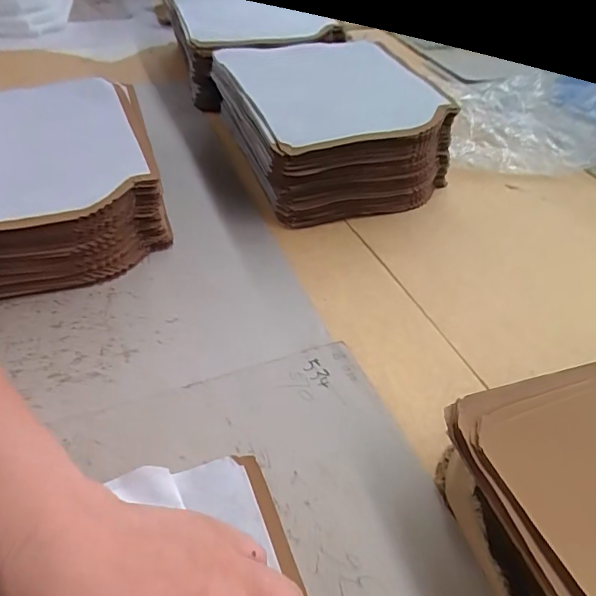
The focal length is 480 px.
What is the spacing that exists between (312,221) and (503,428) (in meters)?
0.295

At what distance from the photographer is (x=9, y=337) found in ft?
1.152

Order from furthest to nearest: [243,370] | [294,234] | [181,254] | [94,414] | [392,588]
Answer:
[294,234], [181,254], [243,370], [94,414], [392,588]

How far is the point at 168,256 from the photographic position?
0.440 meters

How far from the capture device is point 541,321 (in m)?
0.415

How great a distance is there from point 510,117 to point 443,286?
0.396 m

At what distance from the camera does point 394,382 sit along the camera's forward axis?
1.200 feet

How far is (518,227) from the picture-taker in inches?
20.32

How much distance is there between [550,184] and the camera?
1.961ft

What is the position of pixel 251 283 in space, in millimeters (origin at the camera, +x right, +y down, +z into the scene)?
(-42, -13, 425)

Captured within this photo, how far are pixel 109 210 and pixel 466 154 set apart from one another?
1.515ft

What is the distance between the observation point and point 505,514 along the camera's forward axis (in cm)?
23.3

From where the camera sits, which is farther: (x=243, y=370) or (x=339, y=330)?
(x=339, y=330)

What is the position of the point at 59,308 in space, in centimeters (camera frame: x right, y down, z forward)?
(-18.9, 0.8, 37.7)

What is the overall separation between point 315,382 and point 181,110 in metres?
0.480

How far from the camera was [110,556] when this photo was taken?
0.640 ft

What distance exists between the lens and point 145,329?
374mm

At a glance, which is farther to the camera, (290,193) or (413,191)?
(413,191)

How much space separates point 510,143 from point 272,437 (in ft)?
1.731

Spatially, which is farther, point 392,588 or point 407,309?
point 407,309

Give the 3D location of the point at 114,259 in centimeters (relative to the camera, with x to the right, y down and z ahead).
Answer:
(-15.6, -3.3, 40.5)

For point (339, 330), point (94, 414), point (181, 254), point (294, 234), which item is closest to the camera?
point (94, 414)

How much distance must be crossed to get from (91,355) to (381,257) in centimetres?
27.6
